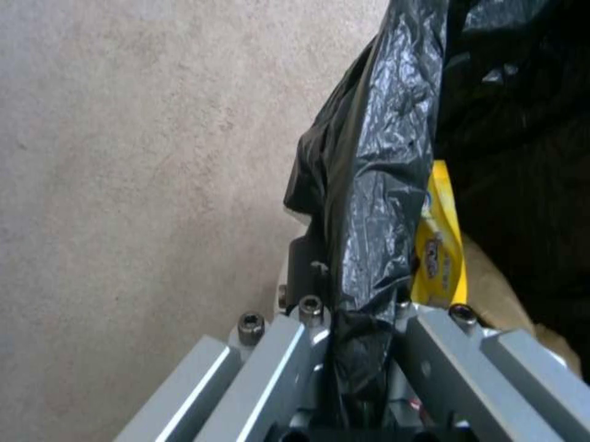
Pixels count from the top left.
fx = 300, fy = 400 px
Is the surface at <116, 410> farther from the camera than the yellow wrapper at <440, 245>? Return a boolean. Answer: true
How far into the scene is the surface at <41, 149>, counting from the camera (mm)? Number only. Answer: 348
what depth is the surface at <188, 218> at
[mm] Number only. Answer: 378
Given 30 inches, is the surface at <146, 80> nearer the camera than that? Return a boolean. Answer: true
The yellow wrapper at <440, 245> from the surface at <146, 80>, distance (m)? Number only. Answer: 0.401
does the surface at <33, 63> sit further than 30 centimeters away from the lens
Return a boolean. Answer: true
